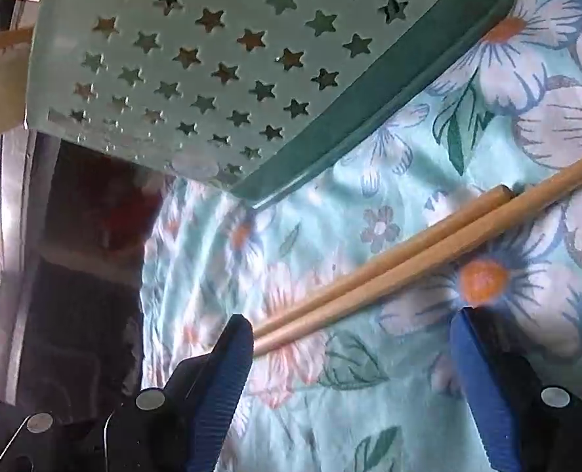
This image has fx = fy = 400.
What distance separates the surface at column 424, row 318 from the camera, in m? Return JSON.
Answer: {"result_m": 0.116}
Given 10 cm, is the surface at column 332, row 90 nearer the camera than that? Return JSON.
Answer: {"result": false}
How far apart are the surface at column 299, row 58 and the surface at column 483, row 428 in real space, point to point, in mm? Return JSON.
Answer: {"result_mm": 129}
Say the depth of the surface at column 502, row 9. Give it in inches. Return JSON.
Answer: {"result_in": 4.2}
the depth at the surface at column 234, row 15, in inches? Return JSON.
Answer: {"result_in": 4.6}
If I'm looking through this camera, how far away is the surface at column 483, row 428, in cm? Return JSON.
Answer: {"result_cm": 7.8}
